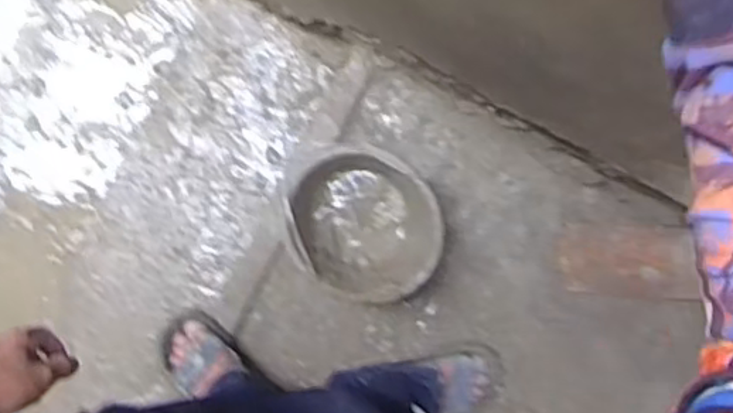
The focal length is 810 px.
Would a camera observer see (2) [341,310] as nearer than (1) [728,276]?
No

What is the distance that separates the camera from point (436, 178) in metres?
1.455

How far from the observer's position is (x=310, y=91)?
1.557 metres

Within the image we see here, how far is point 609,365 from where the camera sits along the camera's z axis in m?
1.475

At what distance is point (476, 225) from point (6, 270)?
99.3cm

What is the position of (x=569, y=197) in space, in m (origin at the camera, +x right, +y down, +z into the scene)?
(0.367, -0.016, 1.465)

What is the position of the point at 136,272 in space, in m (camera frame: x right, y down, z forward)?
(-0.441, 0.126, 1.547)

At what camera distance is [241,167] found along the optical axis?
5.102 feet

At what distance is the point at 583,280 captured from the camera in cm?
147.8

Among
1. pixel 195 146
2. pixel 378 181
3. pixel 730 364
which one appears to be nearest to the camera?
pixel 730 364

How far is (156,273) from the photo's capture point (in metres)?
1.554

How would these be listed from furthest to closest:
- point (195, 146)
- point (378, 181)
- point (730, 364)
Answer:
point (195, 146) → point (378, 181) → point (730, 364)

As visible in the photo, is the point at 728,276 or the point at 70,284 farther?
the point at 70,284

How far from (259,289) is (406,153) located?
0.355 meters

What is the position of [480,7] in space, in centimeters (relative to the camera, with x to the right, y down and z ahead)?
(12.4, -21.6, 88.6)

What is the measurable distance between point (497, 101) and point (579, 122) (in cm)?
15.3

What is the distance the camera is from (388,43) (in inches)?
51.36

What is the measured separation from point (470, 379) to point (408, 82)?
54.0cm

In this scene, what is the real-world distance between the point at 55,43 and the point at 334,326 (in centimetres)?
84.7

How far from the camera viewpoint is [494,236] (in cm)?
147.1

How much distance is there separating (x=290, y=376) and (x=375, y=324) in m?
0.184

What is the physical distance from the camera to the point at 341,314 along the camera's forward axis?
1.449m

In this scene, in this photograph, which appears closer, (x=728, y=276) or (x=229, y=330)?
(x=728, y=276)
